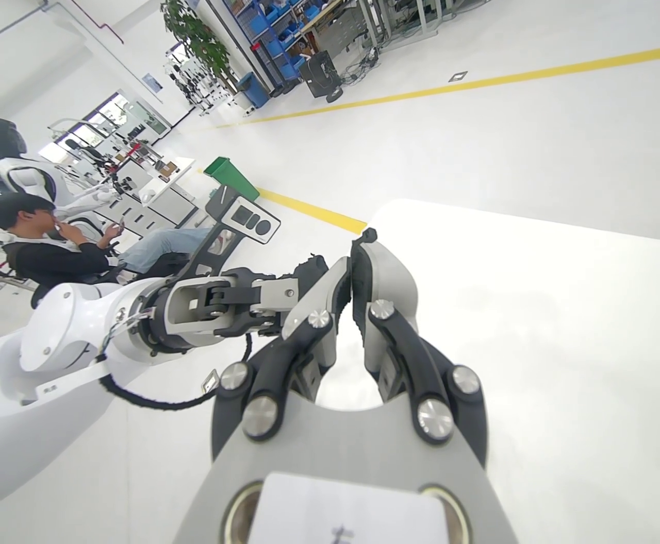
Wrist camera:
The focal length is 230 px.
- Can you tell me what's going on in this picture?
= A robot's gripper is held beside a white table in a bright workshop, with another robot arm next to it and a seated person in the background.
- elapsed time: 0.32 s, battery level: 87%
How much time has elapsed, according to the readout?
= The elapsed time is 0.32 s.
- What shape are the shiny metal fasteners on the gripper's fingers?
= They are round, like little discs.
- Okay, the spot at (x=494, y=448) versus the spot at (x=476, y=21): which one's closer to the camera?
= spot at (x=494, y=448)
- Which object, the spot at (x=429, y=224) or the spot at (x=151, y=350), has more distance to the camera?
= spot at (x=429, y=224)
- Which of the spot at (x=285, y=58) and the spot at (x=583, y=97) is at the front, depth-wise?
= spot at (x=583, y=97)
- Which is further into the scene, the small black nub @ (x=368, y=236) or the spot at (x=320, y=200)?
= spot at (x=320, y=200)
